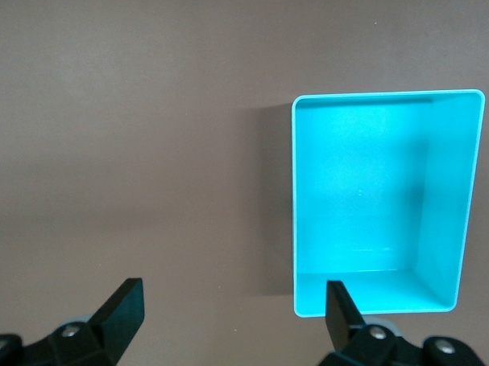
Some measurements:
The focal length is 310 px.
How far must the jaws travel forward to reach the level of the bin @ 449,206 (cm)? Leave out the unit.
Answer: 29.5
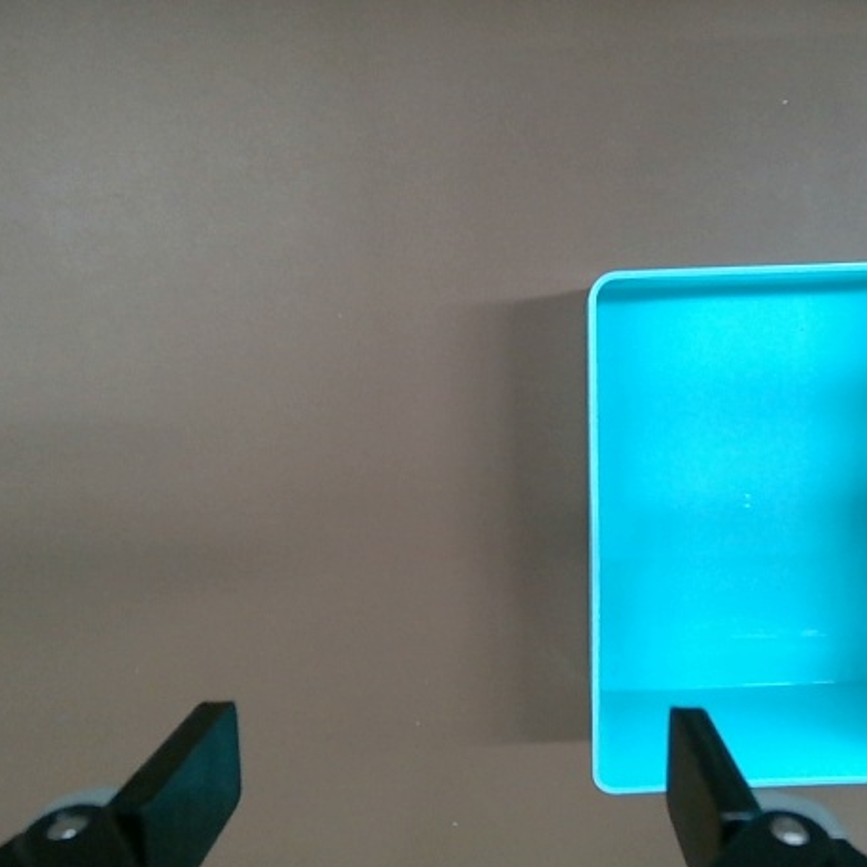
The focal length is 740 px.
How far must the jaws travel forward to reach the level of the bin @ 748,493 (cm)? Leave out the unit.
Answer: 35.2
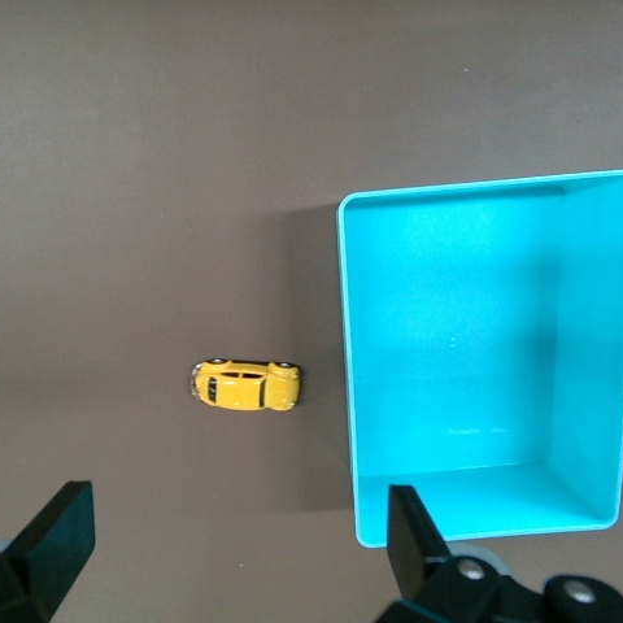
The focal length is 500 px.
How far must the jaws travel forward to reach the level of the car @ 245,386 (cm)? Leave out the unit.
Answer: 32.7
